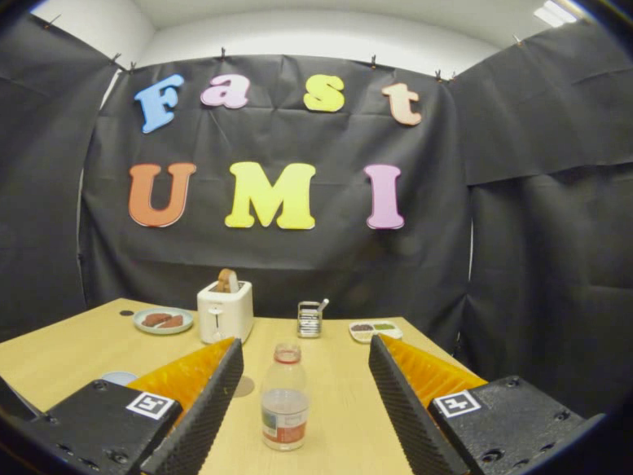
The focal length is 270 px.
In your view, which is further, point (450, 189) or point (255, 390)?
point (450, 189)

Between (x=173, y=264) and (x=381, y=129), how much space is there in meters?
1.099

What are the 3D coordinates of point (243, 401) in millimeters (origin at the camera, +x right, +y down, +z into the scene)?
(-126, 334, 376)

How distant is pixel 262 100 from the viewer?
105.4cm

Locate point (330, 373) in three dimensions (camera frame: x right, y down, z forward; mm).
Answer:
(32, 327, 493)

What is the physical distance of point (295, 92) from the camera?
1065mm

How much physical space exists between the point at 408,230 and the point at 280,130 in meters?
0.720

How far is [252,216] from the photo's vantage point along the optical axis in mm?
1011

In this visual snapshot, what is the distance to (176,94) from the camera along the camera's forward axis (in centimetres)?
102.6

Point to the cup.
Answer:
(120, 377)

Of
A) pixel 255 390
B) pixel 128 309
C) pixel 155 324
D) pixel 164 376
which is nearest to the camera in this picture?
pixel 164 376

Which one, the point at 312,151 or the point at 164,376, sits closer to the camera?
the point at 164,376

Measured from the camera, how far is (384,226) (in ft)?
3.376

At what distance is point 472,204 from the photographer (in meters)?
1.039

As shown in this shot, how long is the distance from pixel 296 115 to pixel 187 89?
611 mm

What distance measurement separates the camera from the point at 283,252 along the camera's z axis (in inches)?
39.33

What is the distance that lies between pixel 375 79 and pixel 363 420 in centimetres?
149.4

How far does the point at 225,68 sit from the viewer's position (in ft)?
3.458
